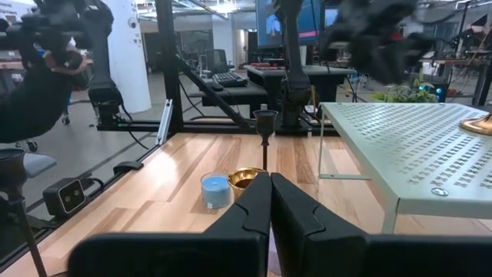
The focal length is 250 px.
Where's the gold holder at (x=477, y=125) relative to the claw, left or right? right
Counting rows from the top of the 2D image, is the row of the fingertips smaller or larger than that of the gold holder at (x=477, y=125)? larger
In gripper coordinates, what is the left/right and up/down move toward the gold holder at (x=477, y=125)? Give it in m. 0.260 m to the right; 0.030 m down
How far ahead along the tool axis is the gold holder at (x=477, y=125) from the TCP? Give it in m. 0.182 m
